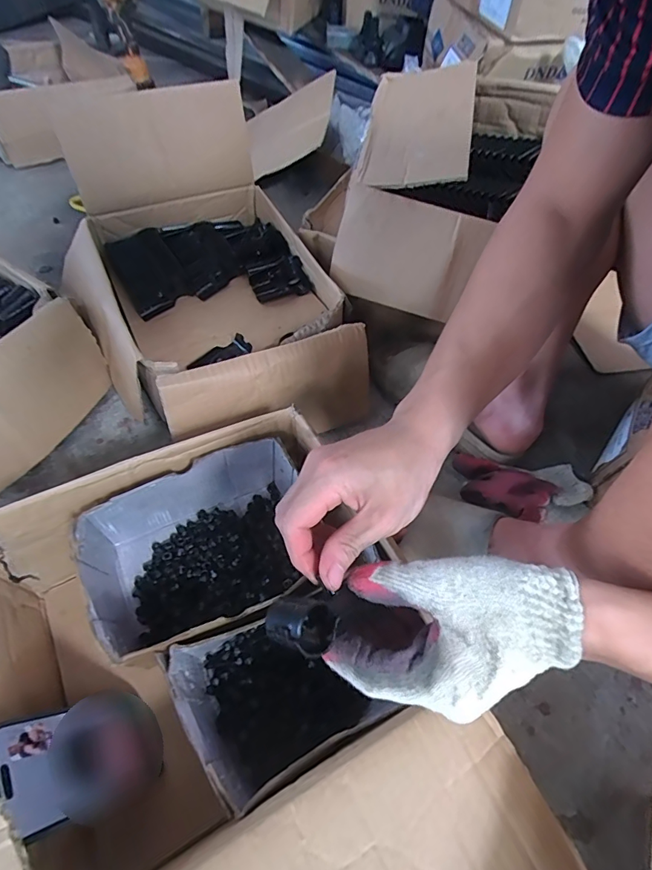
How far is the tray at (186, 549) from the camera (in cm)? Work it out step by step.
Edges: (76, 558), (296, 478)
Real size ≈ 23.3 cm
Size in the image = √((296 - 76)² + (558 - 478)²) = 234 px
Focal length ≈ 440 px
Depth = focal length · real size / size in the image = 440 · 23.3 / 234 = 43.8 cm
